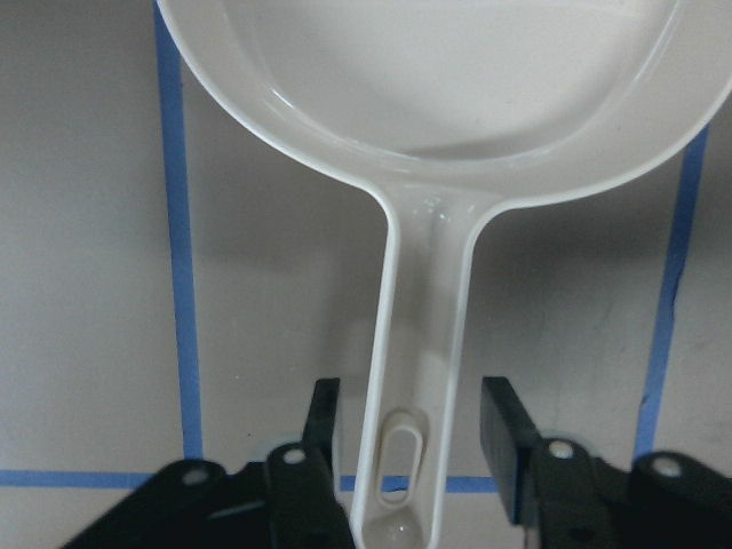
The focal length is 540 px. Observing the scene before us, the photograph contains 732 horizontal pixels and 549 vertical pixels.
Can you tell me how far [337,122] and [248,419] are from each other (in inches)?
6.04

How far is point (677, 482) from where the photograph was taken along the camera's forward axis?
9.7cm

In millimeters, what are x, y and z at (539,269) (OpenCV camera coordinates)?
(80, -2, 260)

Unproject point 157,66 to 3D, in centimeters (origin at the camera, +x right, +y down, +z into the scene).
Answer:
(-9.5, -9.0, 23.3)

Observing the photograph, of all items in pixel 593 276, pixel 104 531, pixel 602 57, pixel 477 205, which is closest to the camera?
pixel 104 531

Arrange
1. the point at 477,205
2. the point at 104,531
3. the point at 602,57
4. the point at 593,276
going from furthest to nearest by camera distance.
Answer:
the point at 593,276 > the point at 602,57 > the point at 477,205 > the point at 104,531

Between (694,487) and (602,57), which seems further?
(602,57)

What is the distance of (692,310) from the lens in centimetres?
26.8

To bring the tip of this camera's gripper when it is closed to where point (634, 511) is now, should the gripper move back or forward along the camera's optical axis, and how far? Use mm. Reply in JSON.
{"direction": "back", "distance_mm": 60}

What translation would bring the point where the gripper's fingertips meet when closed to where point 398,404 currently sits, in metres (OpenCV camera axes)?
(-0.003, 0.008, 0.032)

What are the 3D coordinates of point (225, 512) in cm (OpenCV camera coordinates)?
(-2.8, 4.5, 10.0)

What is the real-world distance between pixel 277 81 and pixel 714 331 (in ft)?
0.804

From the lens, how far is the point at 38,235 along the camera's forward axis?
0.248 metres

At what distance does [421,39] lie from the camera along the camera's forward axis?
22.8cm

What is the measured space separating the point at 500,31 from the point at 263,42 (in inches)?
3.97

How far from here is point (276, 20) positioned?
8.81 inches

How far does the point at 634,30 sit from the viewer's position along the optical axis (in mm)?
228

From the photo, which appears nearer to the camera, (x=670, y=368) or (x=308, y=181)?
(x=308, y=181)

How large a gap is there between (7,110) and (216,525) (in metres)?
0.224

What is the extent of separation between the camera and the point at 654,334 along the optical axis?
0.270 m

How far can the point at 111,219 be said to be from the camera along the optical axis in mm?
247

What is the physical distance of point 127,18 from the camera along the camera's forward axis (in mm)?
228

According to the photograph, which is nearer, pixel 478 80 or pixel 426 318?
pixel 426 318

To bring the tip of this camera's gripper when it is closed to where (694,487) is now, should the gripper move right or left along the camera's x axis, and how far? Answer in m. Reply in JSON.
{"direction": "right", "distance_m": 0.046}

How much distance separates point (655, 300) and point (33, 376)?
0.311 meters

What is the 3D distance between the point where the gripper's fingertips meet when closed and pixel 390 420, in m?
0.035

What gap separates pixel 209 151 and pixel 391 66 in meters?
0.089
